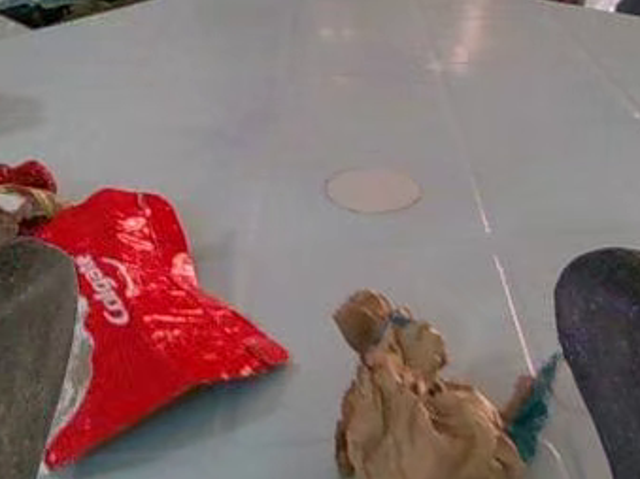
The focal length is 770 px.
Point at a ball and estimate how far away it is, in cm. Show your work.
Pixel: (423, 425)
Edges: (342, 402), (522, 476)
Size in the image = √((522 − 342)² + (476 − 402)²) = 195 px
Physical size ≈ 5.7 cm
Distance = focal length × physical size ÷ size in the image = 770 × 5.7 ÷ 195 = 22.5 cm
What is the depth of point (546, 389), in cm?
25.6
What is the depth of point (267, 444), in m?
0.252
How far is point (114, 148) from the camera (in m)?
0.452
